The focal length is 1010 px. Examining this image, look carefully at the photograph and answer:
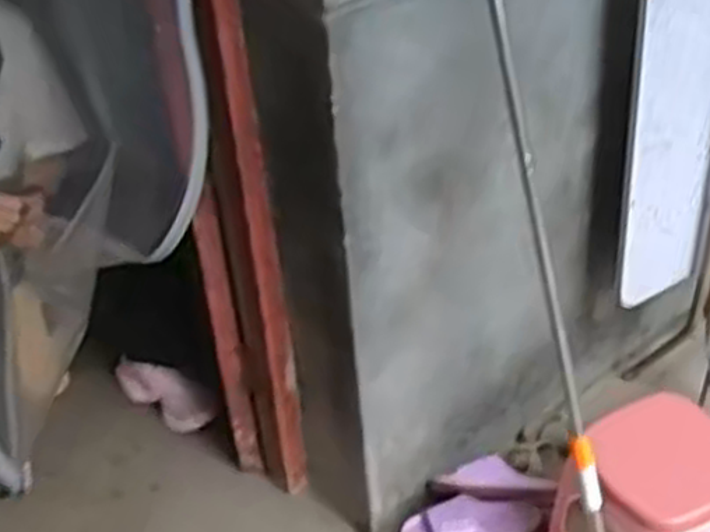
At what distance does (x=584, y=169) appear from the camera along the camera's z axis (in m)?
1.693

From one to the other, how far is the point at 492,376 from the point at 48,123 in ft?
2.856

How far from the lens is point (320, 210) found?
1.411m

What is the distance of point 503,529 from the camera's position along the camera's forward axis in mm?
1712

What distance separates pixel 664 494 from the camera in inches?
58.77

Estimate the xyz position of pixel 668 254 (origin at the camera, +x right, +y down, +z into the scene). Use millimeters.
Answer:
(577, -20, 1810)

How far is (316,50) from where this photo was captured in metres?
1.232

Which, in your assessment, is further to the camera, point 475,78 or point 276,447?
point 276,447

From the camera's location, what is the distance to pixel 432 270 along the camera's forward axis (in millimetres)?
1543

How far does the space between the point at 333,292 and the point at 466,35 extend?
43.4 cm

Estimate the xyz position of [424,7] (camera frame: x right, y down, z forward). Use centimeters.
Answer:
(8.8, -32.7, 127.4)

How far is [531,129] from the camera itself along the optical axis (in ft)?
5.106

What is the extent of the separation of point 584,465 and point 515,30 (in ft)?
2.035

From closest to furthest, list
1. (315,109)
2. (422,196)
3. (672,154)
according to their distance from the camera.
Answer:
(315,109)
(422,196)
(672,154)

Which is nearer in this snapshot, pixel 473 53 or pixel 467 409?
pixel 473 53

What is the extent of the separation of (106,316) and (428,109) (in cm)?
89.1

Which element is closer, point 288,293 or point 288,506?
point 288,293

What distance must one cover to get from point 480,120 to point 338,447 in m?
0.630

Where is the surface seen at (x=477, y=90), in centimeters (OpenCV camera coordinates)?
(17.1, -24.6, 140.1)

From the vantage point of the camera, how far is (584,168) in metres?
1.693

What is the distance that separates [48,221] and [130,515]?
0.501 m

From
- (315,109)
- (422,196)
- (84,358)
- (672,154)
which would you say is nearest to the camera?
(315,109)

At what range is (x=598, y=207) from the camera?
175.9cm
